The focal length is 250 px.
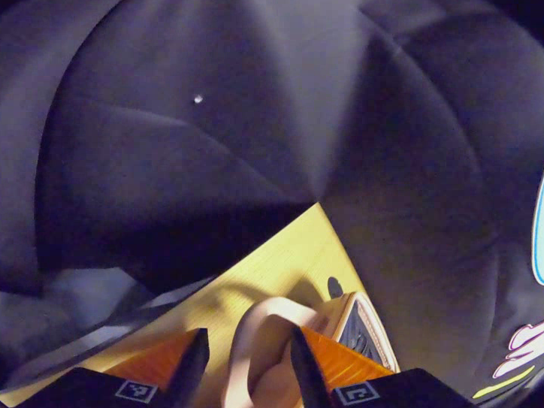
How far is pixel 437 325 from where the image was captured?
1.094 ft

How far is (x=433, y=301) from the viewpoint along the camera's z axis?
13.06 inches

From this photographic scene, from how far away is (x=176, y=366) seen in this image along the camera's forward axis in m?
0.079

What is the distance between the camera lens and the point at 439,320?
0.330m

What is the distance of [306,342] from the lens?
11.1 centimetres

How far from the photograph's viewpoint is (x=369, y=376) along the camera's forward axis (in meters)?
0.072

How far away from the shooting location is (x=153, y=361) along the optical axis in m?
0.080

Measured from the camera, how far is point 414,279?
347 millimetres
